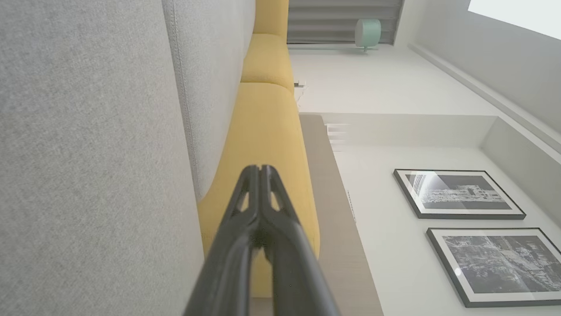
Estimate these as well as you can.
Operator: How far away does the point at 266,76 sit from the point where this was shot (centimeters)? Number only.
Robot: 173.5
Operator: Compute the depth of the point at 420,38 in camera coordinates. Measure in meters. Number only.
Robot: 3.644
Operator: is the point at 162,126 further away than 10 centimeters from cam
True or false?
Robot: true
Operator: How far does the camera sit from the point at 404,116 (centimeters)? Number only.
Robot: 212.7
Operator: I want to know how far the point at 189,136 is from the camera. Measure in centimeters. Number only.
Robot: 62.2
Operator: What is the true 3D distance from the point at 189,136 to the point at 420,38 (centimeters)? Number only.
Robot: 387.5
